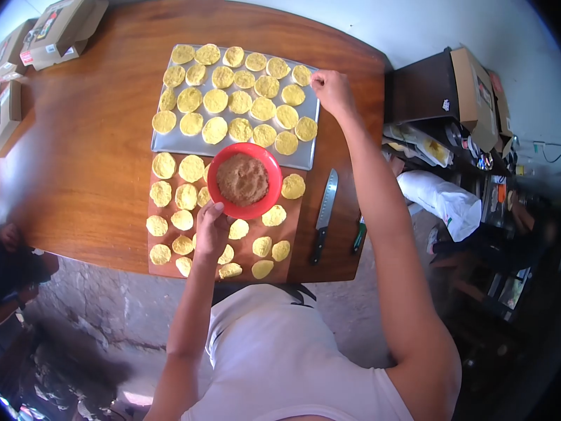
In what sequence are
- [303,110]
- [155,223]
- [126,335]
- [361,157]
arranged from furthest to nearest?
1. [126,335]
2. [303,110]
3. [155,223]
4. [361,157]

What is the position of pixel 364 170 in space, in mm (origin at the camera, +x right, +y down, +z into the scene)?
(152, -71, 365)

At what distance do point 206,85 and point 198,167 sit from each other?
0.776ft

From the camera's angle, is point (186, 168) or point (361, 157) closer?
point (361, 157)

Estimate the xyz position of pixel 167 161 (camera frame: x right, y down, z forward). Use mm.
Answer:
(-281, -124, 477)

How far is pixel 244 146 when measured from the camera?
1.306ft

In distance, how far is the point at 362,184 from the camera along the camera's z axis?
14.64 inches

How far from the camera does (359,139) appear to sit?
0.357m

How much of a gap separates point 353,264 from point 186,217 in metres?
0.588

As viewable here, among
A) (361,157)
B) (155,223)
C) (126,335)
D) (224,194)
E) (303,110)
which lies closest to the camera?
(361,157)

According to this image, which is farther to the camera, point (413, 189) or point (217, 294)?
point (413, 189)

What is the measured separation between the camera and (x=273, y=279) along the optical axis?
619 millimetres

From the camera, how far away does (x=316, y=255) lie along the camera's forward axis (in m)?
0.685

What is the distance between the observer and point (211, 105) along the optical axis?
0.489 meters

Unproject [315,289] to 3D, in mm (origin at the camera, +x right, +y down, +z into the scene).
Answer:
(280, 615, 1592)

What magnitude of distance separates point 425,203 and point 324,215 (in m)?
1.225

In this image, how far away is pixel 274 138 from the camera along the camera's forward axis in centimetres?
56.0

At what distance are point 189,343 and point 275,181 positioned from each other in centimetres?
36.8

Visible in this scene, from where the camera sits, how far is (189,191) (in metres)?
0.511

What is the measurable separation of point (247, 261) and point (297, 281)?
210 mm

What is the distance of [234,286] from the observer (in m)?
0.563

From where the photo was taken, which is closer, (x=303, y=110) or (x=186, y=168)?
(x=186, y=168)

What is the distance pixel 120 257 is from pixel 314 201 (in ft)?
2.068
